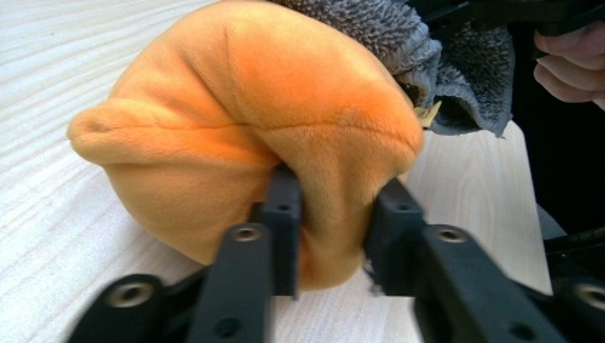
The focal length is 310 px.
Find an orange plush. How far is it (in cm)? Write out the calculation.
Position in the image: (244, 120)
Edge pixels: (125, 73), (371, 199)
Size in the image = sqrt((371 - 125)^2 + (199 - 73)^2) = 276 px
True size: about 8.0 cm
Distance = focal length * true size / size in the image = 310 * 8.0 / 276 = 9.0 cm
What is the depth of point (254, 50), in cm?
8.1
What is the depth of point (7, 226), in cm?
12.9
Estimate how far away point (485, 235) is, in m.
0.231
